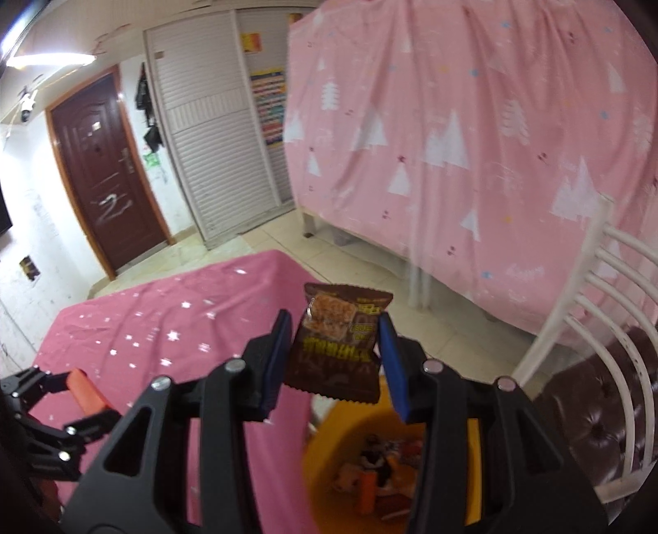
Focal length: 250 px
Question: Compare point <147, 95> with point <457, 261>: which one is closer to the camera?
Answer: Point <457, 261>.

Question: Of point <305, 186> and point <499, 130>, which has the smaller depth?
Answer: Point <499, 130> is closer.

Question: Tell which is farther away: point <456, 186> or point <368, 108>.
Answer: Point <368, 108>.

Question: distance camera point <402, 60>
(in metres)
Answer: Maybe 0.740 metres.

